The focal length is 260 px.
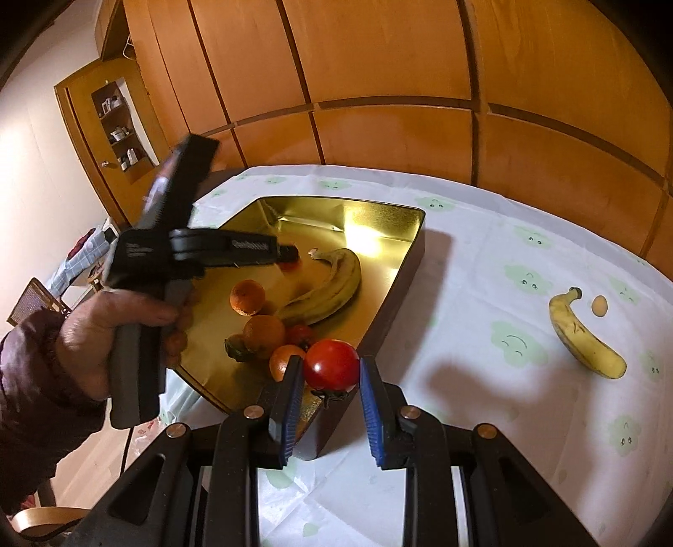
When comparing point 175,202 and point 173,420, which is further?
point 173,420

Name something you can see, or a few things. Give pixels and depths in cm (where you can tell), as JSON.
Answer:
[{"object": "dark sleeve", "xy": [25, 379]}, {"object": "tan ball", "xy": [599, 305]}, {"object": "tablecloth", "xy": [483, 261], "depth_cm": 27.7}, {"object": "panelled wall", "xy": [378, 63]}, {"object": "small red fruit", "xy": [301, 333], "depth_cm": 22.8}, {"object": "gold tin", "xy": [416, 235]}]

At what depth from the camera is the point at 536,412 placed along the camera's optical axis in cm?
15.2

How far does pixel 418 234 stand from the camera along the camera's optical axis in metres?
0.246

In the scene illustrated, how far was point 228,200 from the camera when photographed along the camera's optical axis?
22.82 inches

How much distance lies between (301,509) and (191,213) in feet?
0.745

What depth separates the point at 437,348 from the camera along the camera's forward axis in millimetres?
219

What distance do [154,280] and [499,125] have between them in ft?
1.625

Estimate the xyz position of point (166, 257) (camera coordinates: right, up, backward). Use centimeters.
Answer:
(-9.7, 2.1, -12.9)

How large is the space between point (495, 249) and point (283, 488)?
0.350 m

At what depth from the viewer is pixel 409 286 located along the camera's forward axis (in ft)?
0.881

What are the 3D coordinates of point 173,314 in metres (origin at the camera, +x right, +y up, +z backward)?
(-0.101, -0.013, -0.144)

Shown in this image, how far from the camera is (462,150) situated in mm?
371

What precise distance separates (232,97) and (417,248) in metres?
0.770

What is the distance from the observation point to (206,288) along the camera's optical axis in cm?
34.4

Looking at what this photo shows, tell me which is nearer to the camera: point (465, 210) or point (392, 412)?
point (392, 412)

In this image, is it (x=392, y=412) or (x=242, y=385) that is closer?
(x=392, y=412)

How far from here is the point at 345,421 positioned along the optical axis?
19.0cm
